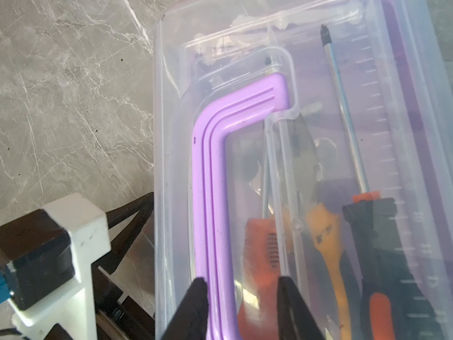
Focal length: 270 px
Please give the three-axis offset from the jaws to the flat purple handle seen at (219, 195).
1 cm left, then 1 cm up, then 4 cm forward.

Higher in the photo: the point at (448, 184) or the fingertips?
The point at (448, 184).

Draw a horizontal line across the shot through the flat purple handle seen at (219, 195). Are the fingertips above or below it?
Below.

